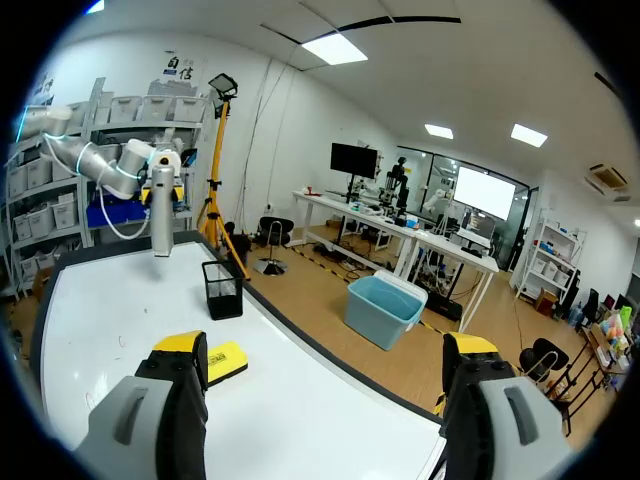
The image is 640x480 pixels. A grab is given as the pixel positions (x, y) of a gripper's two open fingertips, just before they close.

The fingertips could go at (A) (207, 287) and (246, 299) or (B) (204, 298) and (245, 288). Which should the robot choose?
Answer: B

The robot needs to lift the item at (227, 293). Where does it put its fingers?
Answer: [[202, 294], [244, 286]]

